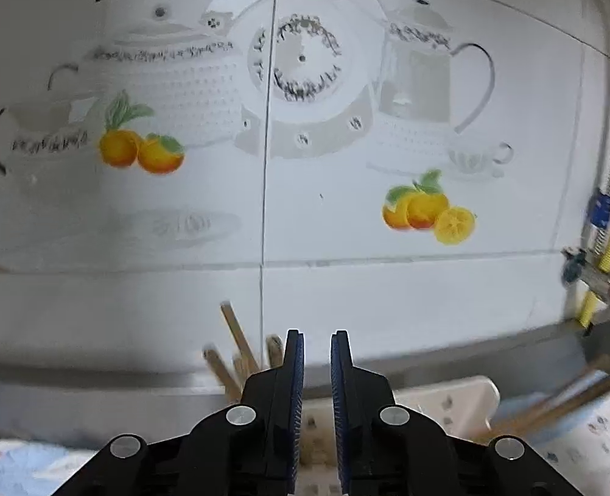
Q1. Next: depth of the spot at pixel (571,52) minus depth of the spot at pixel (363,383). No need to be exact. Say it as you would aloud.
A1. One hundred eighty-nine millimetres

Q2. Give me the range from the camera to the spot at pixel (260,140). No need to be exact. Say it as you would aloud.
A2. Two hundred sixty-seven millimetres

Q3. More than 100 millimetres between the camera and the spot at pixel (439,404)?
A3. Yes

